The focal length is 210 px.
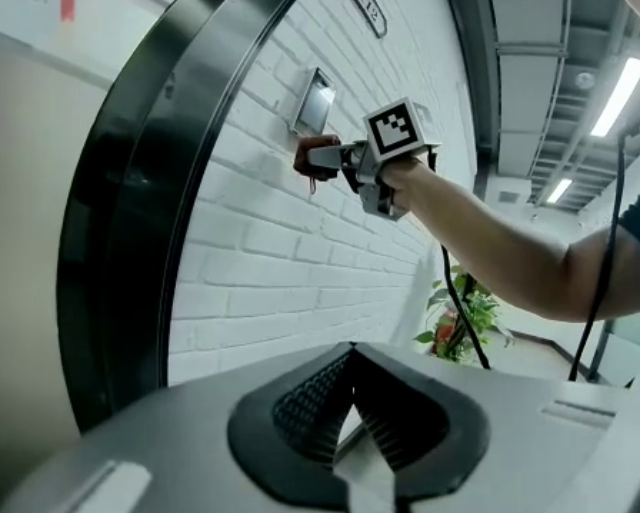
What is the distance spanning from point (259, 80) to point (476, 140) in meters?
3.977

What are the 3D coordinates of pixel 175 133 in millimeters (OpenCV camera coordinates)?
(-185, -147, 224)

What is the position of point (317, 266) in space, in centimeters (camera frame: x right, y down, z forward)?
(-0.6, 2.6, 55.2)

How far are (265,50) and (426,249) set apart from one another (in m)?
1.332

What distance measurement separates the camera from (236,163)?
33.4 cm

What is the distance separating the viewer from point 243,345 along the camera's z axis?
434mm

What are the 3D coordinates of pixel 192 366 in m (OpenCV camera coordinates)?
(-0.237, 0.201, 0.355)

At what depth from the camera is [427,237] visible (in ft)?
4.185

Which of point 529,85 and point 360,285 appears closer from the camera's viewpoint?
point 360,285

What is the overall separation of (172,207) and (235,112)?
0.604 feet

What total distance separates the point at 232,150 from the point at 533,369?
16.508ft

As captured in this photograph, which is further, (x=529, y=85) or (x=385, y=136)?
(x=529, y=85)

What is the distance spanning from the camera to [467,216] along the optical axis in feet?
0.734

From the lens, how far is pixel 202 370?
372 millimetres

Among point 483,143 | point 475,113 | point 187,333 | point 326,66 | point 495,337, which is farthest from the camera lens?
point 495,337

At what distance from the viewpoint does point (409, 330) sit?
146.5cm

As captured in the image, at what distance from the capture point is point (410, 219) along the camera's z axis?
38.02 inches

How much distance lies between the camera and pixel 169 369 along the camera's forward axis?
324 millimetres

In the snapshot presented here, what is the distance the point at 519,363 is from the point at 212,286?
471.4cm

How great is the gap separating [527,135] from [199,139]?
3351 millimetres

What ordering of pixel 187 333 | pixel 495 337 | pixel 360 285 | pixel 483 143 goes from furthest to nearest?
pixel 495 337 > pixel 483 143 > pixel 360 285 > pixel 187 333

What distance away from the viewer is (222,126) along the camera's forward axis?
0.292 metres

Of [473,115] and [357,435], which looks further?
[473,115]
